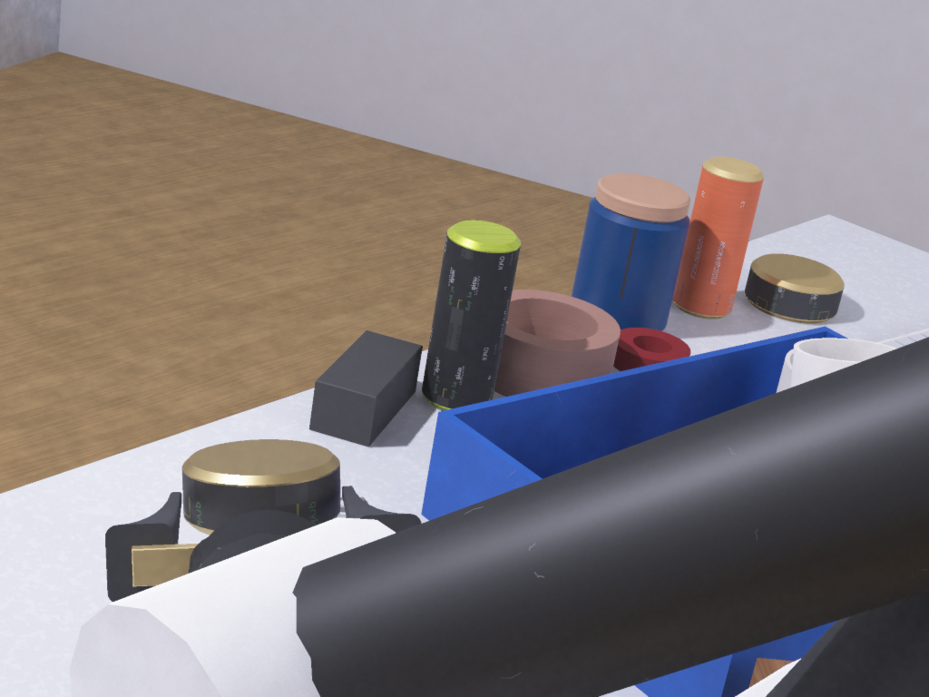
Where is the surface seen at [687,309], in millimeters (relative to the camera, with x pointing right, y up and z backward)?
(194, 34, -1456)

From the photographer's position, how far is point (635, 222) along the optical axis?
4.413 feet

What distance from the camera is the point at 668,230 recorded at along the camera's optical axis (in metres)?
1.349

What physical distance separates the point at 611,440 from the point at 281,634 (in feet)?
1.961

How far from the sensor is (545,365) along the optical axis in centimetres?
123.6

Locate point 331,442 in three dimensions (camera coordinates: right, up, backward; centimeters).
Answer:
(-9.1, -6.5, -114.7)

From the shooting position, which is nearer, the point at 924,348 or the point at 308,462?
the point at 924,348

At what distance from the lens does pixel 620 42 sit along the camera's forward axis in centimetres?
435.6

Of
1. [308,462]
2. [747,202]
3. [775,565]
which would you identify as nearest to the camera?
[775,565]

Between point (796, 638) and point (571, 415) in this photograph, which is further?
point (571, 415)

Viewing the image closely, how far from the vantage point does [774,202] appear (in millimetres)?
4353

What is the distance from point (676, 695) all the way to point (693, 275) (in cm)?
59.0

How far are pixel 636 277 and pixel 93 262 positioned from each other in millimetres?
2443

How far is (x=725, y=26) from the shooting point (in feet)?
13.922

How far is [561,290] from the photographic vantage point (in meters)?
3.884

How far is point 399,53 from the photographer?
459.3 centimetres

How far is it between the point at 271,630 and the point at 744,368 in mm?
700
